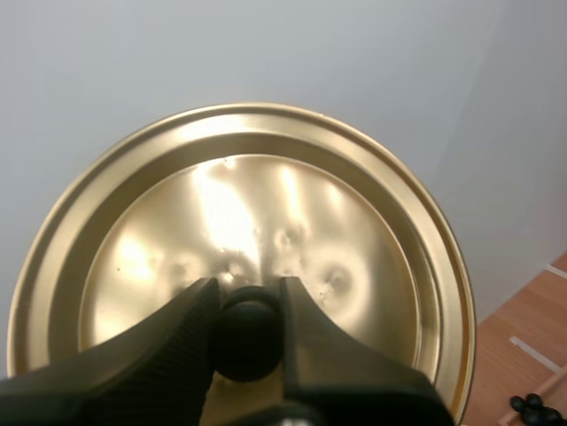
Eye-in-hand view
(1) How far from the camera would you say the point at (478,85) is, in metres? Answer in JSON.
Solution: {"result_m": 0.490}
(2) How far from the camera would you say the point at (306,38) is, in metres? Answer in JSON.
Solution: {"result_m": 0.391}
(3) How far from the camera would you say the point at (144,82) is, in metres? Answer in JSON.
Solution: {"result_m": 0.352}
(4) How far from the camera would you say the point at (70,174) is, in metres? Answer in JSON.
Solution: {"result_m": 0.355}
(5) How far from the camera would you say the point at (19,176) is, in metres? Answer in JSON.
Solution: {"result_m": 0.342}
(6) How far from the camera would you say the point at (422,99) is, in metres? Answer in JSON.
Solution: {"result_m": 0.466}
